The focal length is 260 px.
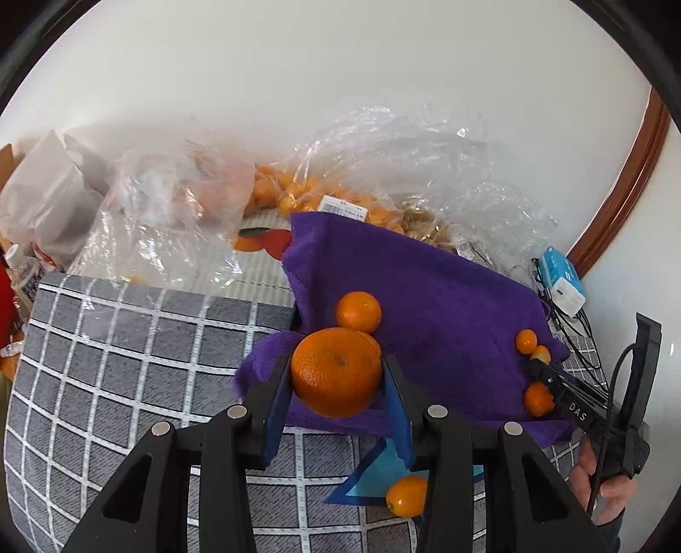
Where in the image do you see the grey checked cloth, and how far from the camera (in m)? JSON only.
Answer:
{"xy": [128, 362], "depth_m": 0.154}

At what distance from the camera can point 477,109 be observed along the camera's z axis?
10.82 inches

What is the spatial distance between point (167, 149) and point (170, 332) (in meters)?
0.199

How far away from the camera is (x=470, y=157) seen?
0.315m

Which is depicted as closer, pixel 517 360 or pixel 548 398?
pixel 548 398

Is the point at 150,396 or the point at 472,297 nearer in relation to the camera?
the point at 150,396

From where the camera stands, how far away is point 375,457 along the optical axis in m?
0.166

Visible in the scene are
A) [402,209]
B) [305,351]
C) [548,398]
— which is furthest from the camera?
[402,209]

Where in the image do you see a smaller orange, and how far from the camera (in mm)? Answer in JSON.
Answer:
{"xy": [359, 312], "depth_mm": 209}

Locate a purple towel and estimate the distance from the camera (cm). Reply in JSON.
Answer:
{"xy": [447, 289], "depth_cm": 29.9}

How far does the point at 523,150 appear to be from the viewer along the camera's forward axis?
1.023 feet

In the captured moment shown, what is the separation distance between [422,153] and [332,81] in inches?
6.22

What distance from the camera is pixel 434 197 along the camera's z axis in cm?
33.8

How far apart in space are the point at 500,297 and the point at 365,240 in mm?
204

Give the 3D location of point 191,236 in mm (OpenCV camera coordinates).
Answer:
(-132, -54, 209)

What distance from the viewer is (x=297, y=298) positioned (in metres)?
0.195

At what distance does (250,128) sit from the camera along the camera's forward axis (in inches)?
11.86

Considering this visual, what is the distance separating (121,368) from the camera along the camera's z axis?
0.148m

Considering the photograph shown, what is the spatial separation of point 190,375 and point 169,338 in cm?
3.6

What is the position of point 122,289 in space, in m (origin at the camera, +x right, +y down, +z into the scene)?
(-0.191, -0.006, 0.176)
